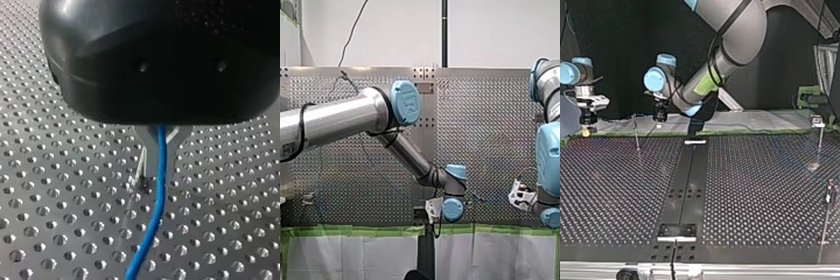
I need to know: is the spot at pixel (42,266) nearer the camera than the spot at pixel (21,54) is? Write 1 for yes and 0 for no.
Answer: 1
Which has the larger depth value, the spot at pixel (36,36) or the spot at pixel (196,221)?
Answer: The spot at pixel (36,36)
Farther one, the spot at pixel (228,133) or the spot at pixel (91,228)?
Answer: The spot at pixel (228,133)
From the camera, how far is the spot at pixel (129,229), in inches?
Answer: Around 9.9 inches
